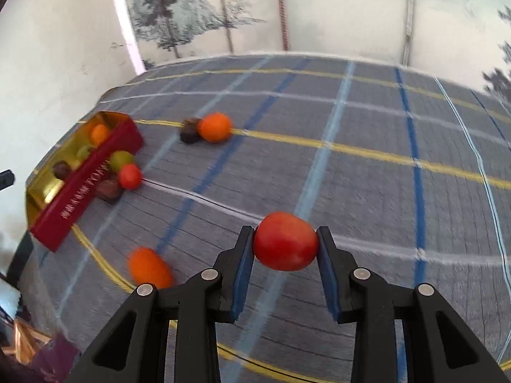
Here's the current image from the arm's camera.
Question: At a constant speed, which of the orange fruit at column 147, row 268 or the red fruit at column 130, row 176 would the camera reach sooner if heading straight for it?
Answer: The orange fruit.

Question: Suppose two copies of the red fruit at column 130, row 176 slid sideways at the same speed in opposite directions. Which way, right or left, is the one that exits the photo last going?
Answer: Right.

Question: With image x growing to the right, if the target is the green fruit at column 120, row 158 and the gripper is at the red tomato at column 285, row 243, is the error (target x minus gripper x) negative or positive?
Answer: Negative.

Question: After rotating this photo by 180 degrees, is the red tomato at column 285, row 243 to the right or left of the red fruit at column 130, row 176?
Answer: Left.

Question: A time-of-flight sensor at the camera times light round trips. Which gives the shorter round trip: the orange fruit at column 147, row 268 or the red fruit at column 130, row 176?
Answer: The orange fruit.

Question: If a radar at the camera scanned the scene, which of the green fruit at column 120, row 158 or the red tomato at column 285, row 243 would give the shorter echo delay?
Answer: The red tomato.

